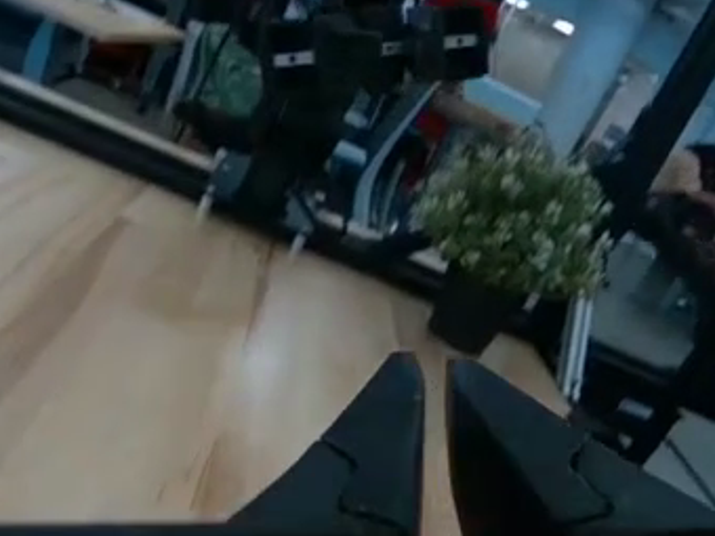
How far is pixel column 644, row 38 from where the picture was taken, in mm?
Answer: 4552 millimetres
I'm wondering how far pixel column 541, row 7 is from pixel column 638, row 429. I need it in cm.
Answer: 430.0 centimetres
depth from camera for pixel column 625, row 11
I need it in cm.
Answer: 452.5 centimetres
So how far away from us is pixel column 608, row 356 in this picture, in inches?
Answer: 32.4 inches
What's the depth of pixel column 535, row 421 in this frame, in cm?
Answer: 8.0 centimetres
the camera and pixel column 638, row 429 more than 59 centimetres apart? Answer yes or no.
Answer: yes
